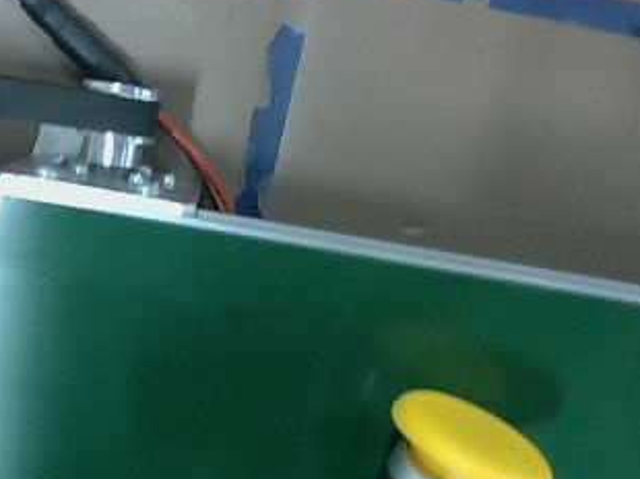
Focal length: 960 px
3D dist the surface at (583, 71) to the surface at (145, 246): 15.0 cm.
camera depth of the surface at (352, 310): 23.0 cm.
farther target (the surface at (583, 71), the surface at (65, 232)): The surface at (583, 71).
the surface at (294, 434) depth value: 23.4 cm.
sensor-to-surface at (13, 393) distance: 22.5 cm.
depth to the surface at (145, 246): 22.2 cm.
sensor-to-surface at (630, 473) distance: 24.5 cm.
the surface at (294, 434) / the surface at (13, 393) distance: 6.9 cm.
